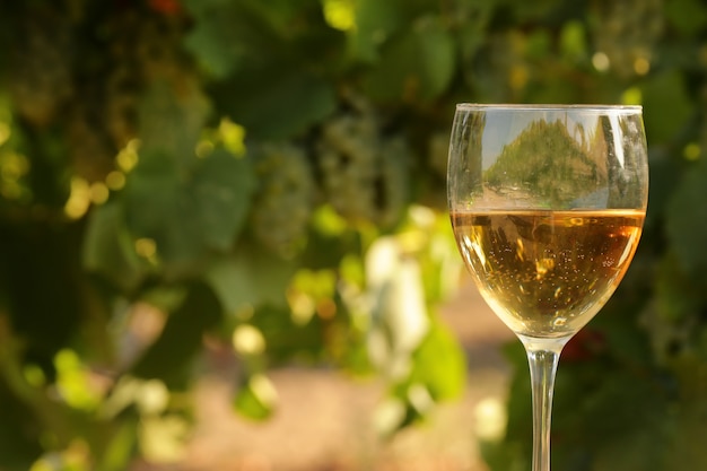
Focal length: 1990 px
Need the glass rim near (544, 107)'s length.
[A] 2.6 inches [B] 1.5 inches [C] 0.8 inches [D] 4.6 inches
A
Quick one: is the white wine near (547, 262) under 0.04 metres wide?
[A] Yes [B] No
B
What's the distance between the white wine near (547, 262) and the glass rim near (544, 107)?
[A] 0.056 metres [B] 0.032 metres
A
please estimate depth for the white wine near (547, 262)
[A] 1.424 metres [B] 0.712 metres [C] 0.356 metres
B
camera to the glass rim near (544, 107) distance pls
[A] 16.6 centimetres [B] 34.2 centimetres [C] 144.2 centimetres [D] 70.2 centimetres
D
